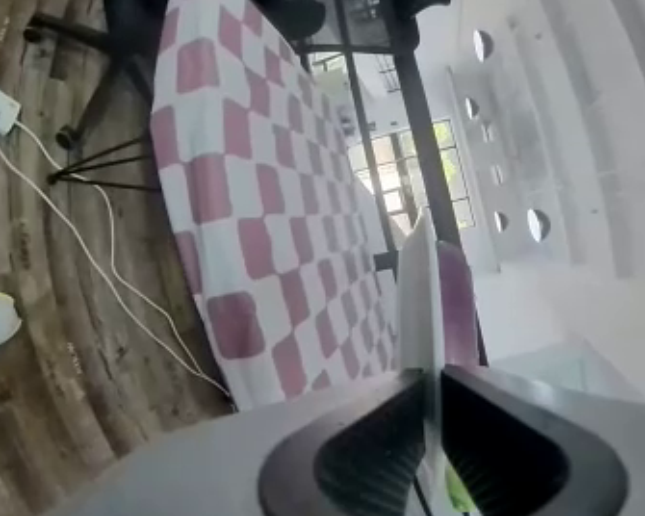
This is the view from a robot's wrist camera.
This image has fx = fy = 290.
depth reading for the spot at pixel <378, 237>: 1.07 metres.
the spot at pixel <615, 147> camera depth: 2.50 metres.
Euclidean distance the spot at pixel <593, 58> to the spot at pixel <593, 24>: 0.51 metres.
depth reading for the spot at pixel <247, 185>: 0.45 metres.
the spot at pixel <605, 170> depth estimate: 2.84 metres.
